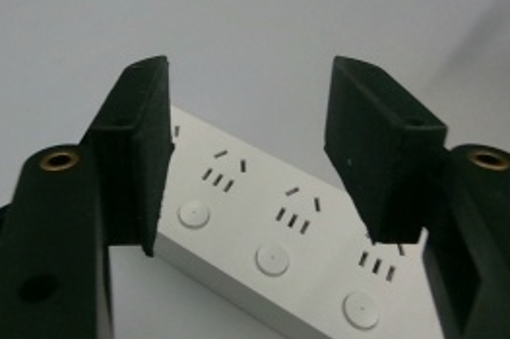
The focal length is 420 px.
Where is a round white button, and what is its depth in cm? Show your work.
Location: (361, 314)
Edges: (344, 310), (379, 310)
Size in pixels = 379 - 344 = 35 px
Real size ≈ 1.5 cm
Distance = focal length × real size / size in pixels = 420 × 1.5 / 35 = 18.0 cm
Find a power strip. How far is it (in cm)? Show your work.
Location: (262, 231)
Edges: (261, 318), (327, 184)
Size in pixels = √((327 - 261)² + (318 - 184)²) = 149 px
Real size ≈ 7.2 cm
Distance = focal length × real size / size in pixels = 420 × 7.2 / 149 = 20.3 cm
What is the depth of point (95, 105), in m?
0.28
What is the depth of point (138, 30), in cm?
33.7
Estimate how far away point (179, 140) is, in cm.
23.2
